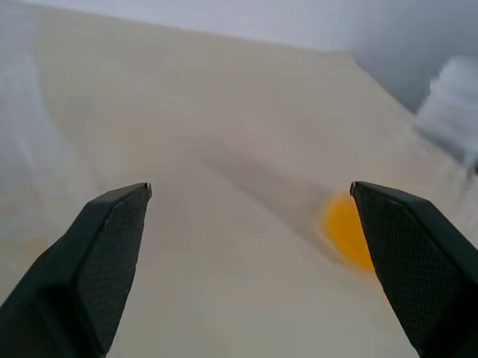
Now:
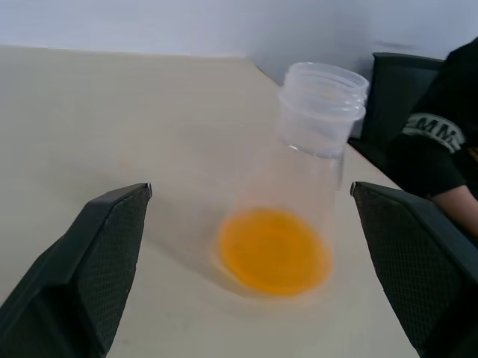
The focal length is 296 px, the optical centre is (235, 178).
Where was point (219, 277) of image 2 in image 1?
[315, 236]
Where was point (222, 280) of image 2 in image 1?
[318, 238]
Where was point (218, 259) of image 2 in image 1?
[313, 221]
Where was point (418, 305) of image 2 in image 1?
on the gripper
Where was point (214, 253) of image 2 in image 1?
[310, 216]
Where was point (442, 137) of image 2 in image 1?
out of view
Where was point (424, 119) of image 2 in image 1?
out of view
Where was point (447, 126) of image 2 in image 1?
out of view
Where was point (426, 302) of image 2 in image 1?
on the gripper
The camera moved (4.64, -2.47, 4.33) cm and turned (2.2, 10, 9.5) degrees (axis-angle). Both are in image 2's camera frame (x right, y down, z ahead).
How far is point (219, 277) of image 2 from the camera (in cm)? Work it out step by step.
In image 1: (315, 236)
Lens distortion: small
Corrected for the turn = (315, 236) rotated by (-2.2, -10, -9.5) degrees = (271, 236)
Disparity in x = 271 - 219 = 52 px
Pixels from centre = 271 - 235 = 36 px
Depth = (focal length · move right - pixels from centre · move ahead) / disparity = (296 · 4.64 - 36 · 4.33) / 52 = (1373.44 - 155.88) / 52 = 1217.56 / 52 = 23.4 cm
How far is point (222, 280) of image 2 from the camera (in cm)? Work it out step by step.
In image 1: (318, 238)
Lens distortion: small
Corrected for the turn = (318, 238) rotated by (-2.2, -10, -9.5) degrees = (274, 238)
Disparity in x = 274 - 222 = 52 px
Pixels from centre = 274 - 235 = 39 px
Depth = (focal length · move right - pixels from centre · move ahead) / disparity = (296 · 4.64 - 39 · 4.33) / 52 = (1373.44 - 168.87) / 52 = 1204.57 / 52 = 23.2 cm
